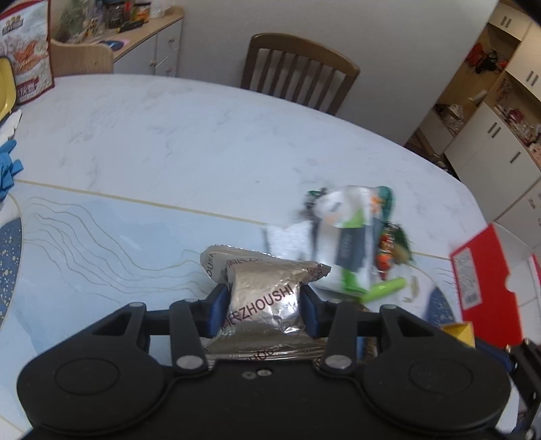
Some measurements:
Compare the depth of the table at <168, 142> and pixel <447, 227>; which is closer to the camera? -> The table at <168, 142>
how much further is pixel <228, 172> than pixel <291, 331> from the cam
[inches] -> 7.6 inches
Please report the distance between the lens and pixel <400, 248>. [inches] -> 11.9 inches
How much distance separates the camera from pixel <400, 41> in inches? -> 29.6 inches
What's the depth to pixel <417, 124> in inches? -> 44.1 inches
